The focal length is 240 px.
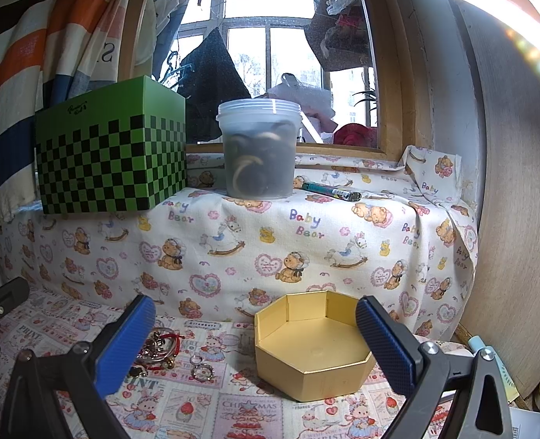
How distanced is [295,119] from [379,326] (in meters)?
0.218

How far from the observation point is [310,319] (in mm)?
263

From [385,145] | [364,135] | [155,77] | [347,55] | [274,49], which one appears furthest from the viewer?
[274,49]

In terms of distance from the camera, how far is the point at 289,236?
9.35 inches

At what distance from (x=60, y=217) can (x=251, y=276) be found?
10.48 inches

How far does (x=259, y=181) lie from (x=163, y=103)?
0.138 meters

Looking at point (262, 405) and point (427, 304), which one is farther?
point (427, 304)

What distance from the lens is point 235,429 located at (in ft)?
0.411

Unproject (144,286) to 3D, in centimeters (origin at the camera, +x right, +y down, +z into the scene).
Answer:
(-15.3, 8.1, 25.3)

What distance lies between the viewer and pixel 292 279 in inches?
10.03

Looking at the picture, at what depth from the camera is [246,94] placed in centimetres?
53.8

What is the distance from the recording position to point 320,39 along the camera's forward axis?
3.929 ft

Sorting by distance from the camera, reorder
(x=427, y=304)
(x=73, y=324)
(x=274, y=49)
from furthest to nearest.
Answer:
(x=274, y=49)
(x=427, y=304)
(x=73, y=324)

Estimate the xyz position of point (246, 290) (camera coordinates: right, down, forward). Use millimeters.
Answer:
(-25, 79, 256)

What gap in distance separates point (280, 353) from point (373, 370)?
3.81 inches

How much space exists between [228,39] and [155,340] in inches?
73.02

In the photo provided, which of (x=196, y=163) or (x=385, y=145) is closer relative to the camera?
(x=196, y=163)

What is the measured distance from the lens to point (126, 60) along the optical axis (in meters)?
0.320

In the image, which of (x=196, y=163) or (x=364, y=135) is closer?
(x=196, y=163)

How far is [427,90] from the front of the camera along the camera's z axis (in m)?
0.300

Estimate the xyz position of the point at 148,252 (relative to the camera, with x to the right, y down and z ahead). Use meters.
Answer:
(-0.135, 0.036, 0.238)

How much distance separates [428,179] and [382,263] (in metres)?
0.175

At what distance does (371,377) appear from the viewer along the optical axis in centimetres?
17.2
